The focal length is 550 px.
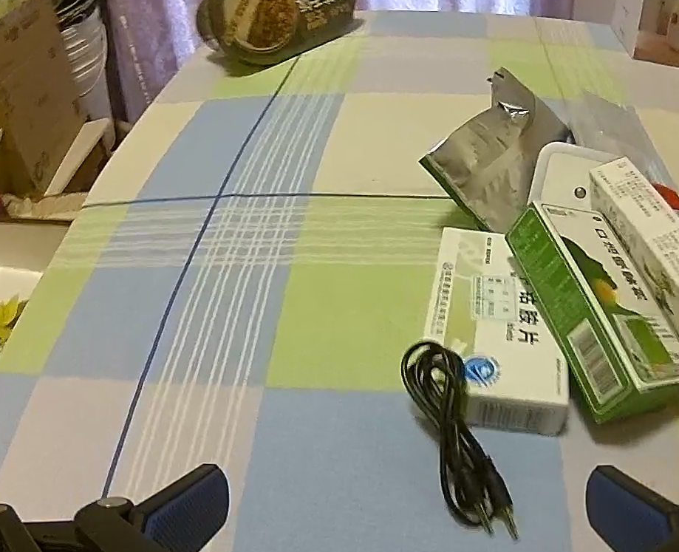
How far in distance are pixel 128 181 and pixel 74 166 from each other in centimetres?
88.0

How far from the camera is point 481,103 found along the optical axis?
19.43 inches

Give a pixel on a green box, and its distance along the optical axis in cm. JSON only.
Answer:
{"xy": [596, 316], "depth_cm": 22.8}

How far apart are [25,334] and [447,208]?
30.3 cm

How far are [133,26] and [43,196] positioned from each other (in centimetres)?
71.4

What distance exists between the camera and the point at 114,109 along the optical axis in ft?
5.182

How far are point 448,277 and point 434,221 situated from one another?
8.7 cm

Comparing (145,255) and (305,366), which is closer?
(305,366)

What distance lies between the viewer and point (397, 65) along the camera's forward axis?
1.870 ft

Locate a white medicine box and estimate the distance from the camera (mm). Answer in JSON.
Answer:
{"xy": [497, 329], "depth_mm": 262}

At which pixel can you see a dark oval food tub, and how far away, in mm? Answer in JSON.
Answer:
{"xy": [273, 3], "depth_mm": 563}

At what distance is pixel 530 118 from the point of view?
358mm

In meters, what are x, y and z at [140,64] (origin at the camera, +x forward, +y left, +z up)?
(1.571, 0.636, 0.669)

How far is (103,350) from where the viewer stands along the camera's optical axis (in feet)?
1.021

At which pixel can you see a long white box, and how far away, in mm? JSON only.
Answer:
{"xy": [669, 254], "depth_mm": 233}

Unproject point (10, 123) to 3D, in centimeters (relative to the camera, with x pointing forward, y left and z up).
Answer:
(95.0, 67.2, 32.4)

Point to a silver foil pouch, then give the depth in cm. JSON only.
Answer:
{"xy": [488, 155], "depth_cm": 34.0}

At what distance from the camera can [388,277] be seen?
33.4 cm

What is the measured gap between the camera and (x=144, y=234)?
0.391 meters

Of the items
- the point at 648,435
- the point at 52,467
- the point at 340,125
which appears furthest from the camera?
the point at 340,125

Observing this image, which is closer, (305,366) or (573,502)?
(573,502)

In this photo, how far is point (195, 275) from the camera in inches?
13.89

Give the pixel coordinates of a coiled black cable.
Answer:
(455, 428)
